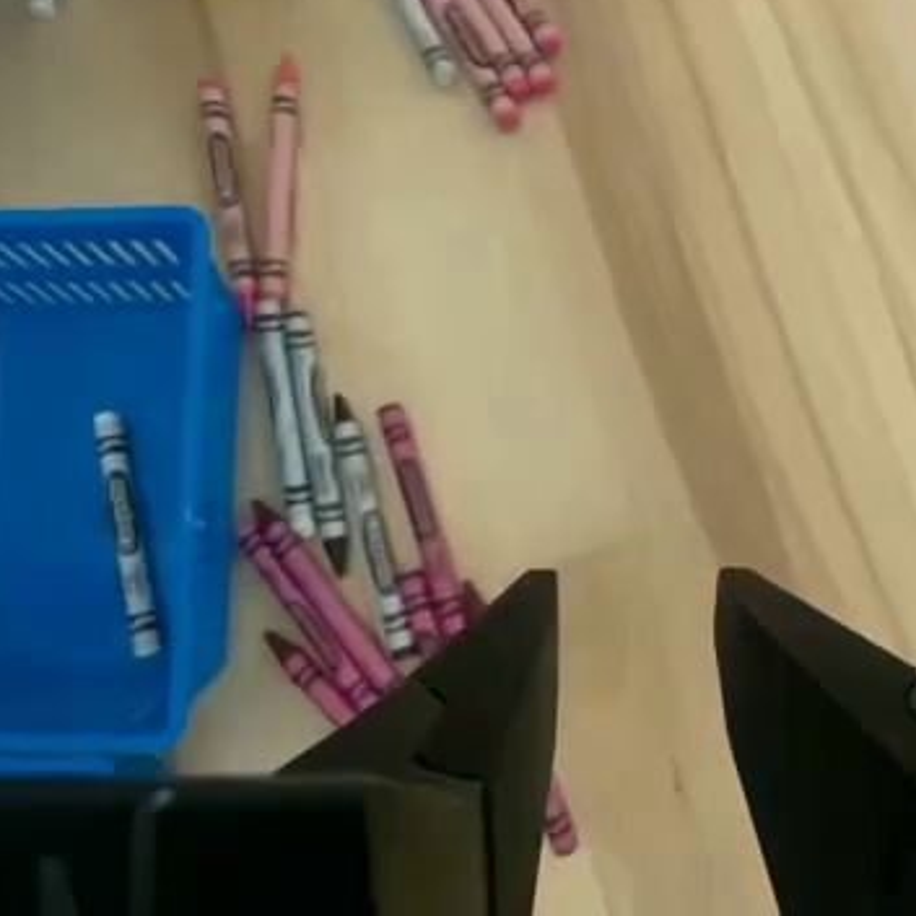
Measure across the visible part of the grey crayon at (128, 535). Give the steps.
Physical size ≈ 8.4 cm
Edge pixels: (106, 411), (150, 658)
Size in pixels = sqrt((150 - 106)^2 + (658 - 411)^2) = 251 px
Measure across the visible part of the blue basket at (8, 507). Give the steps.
Physical size ≈ 15.1 cm
Edge pixels: (1, 751), (17, 214)
Size in pixels = sqrt((17 - 1)^2 + (751 - 214)^2) = 537 px
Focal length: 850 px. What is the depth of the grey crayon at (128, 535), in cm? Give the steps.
Depth = focal length * physical size / size in pixels = 850 * 8.4 / 251 = 28.4 cm
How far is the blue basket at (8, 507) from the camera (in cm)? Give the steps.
Depth = focal length * physical size / size in pixels = 850 * 15.1 / 537 = 23.9 cm
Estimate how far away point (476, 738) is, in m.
0.063
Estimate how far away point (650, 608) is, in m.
0.280
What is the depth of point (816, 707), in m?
0.074
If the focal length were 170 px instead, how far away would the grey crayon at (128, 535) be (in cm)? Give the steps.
Depth = focal length * physical size / size in pixels = 170 * 8.4 / 251 = 5.7 cm
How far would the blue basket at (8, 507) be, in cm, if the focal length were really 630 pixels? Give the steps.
Depth = focal length * physical size / size in pixels = 630 * 15.1 / 537 = 17.7 cm
